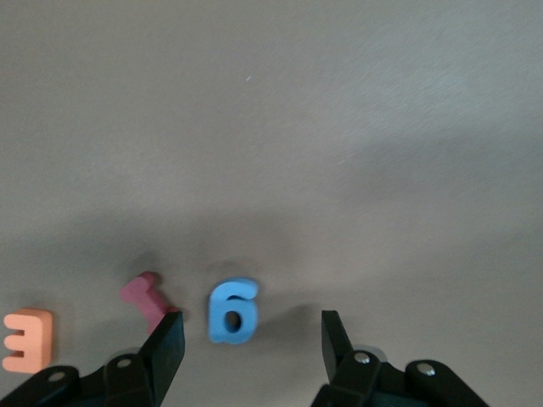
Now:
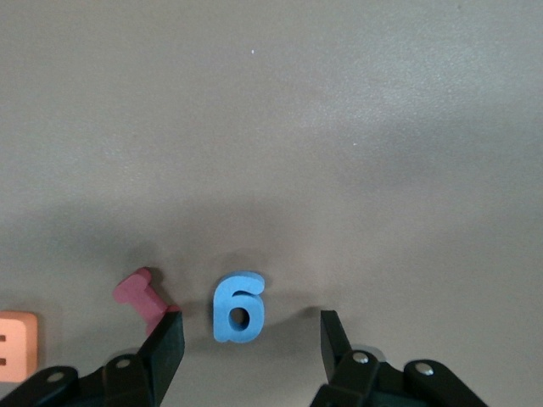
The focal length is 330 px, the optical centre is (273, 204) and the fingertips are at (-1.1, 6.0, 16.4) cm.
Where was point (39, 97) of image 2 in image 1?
[60, 118]
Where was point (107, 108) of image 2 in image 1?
[118, 128]
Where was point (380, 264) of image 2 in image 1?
[370, 272]
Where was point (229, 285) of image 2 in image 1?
[224, 290]
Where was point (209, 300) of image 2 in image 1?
[206, 303]
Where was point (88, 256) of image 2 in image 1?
[99, 260]
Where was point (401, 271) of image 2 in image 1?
[394, 277]
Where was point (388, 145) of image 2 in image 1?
[372, 163]
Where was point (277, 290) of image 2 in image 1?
[270, 294]
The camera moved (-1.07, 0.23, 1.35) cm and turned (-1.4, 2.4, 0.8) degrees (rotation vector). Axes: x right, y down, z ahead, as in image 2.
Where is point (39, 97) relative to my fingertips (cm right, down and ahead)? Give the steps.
Match in image 1: (60, 118)
Lens distortion: small
Corrected for the turn = (60, 118) rotated by (1.4, -2.4, -0.8) degrees = (37, 110)
Disparity in y = 110 - 97 = 13 px
Pixels from centre = 110 - 204 = -94 px
Depth = (focal length × move down - pixels from centre × move ahead) / disparity = (330 × 0.23 - (-94) × 1.35) / 13 = (75.9 - (-126.9)) / 13 = 202.8 / 13 = 15.6 cm
Right of the camera ≈ -11.2 cm
Down from the camera ≈ -5.2 cm
Offset = (right, down, depth) - fingertips = (-11.2, -5.2, 15.6) - (-1.1, 6.0, 16.4) = (-10.1, -11.2, -0.8) cm
Between the fingers? no
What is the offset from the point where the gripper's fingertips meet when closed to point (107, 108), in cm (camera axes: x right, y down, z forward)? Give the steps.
Match in image 1: (118, 128)
Lens distortion: small
Corrected for the turn = (118, 128) rotated by (1.4, -2.4, -0.8) degrees = (99, 120)
Disparity in y = 120 - 108 = 12 px
Pixels from centre = 120 - 204 = -84 px
Depth = (focal length × move down - pixels from centre × move ahead) / disparity = (330 × 0.23 - (-84) × 1.35) / 12 = (75.9 - (-113.4)) / 12 = 189.3 / 12 = 15.8 cm
Right of the camera = (x - centre x) × depth / focal length = (107 - 273) × 15.8 / 330 = -7.9 cm
Down from the camera = (y - centre y) × depth / focal length = (108 - 204) × 15.8 / 330 = -4.6 cm
Offset = (right, down, depth) - fingertips = (-7.9, -4.6, 15.8) - (-1.1, 6.0, 16.4) = (-6.8, -10.6, -0.6) cm
Between the fingers? no
